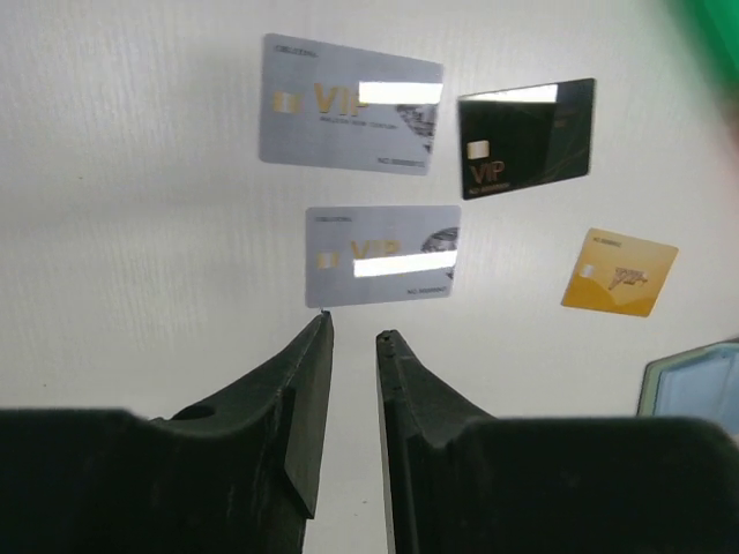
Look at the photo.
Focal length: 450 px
Seen from the camera, the point at (557,489) lies at a depth of 0.03 meters.
Looking through the camera, the point at (564,103) is about 0.25 meters away.
The difference in camera distance, the point at (307,298) minus the point at (169,176), is 0.04 meters.
The point at (719,248) has a depth from the camera of 0.33 meters.
The z-distance from the camera to the point at (336,532) is 0.31 meters.
From the viewpoint of this photo, the point at (321,172) is 0.22 meters away.
In the real scene, the point at (307,298) and the point at (719,248) are separated by 0.31 meters, point to point.
